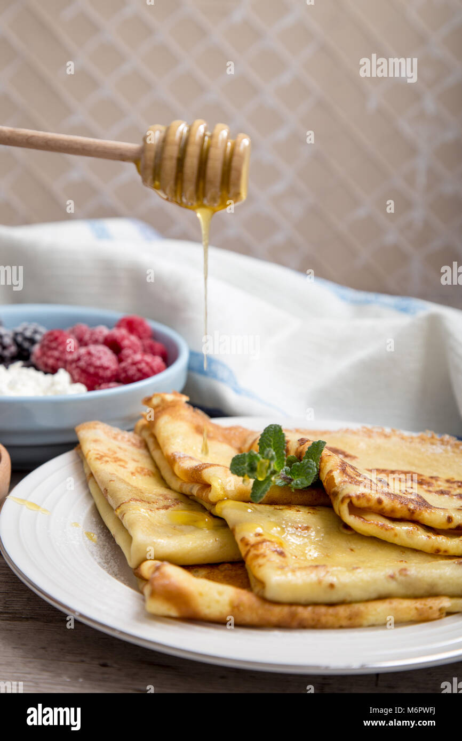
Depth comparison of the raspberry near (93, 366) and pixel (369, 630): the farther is the raspberry near (93, 366).
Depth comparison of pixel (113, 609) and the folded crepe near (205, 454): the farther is the folded crepe near (205, 454).
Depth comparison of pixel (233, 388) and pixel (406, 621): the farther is pixel (233, 388).
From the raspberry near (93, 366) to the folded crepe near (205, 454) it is 12 centimetres.
